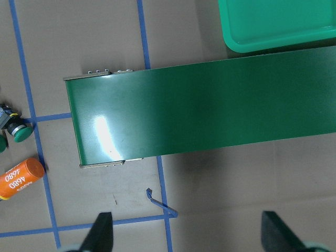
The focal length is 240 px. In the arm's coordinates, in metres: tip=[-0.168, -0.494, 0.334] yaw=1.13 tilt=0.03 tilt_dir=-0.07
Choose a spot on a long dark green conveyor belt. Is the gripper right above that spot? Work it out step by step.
Long dark green conveyor belt: pixel (210, 108)
Where the gripper would land: (174, 139)
Gap right in the image ≈ 0.061 m
Gap up in the image ≈ 0.054 m
Image right, in the arm's axes = (cos(yaw), sin(yaw)) = (cos(1.13), sin(1.13)) = (0.427, 0.904)
Image up, in the arm's axes = (-sin(yaw), cos(yaw)) = (-0.904, 0.427)
Move = gap right × image right + gap up × image up = 0.061 × (0.427, 0.904) + 0.054 × (-0.904, 0.427) = (-0.023, 0.078) m
New position = tip + move = (-0.168, -0.494) + (-0.023, 0.078) = (-0.191, -0.416) m
Distance to move = √((-0.023)² + 0.078²) = 0.081 m
Lined up (within 0.02 m)? 0.081 ≥ 0.02, so no
